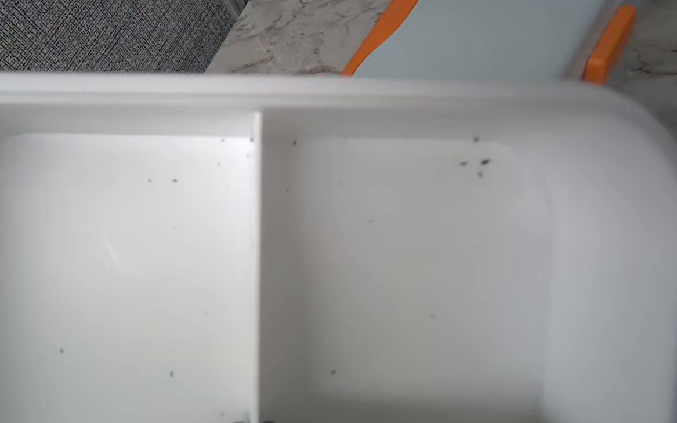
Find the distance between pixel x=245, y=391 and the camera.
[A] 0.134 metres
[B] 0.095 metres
B
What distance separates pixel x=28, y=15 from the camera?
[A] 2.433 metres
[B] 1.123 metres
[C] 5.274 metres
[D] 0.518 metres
D
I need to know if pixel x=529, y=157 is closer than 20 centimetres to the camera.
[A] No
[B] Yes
B
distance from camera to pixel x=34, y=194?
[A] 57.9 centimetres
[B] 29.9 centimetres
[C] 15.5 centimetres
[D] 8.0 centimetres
D
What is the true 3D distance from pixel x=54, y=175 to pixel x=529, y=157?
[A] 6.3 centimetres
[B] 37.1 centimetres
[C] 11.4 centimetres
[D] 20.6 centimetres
C
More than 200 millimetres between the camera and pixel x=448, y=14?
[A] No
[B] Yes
B
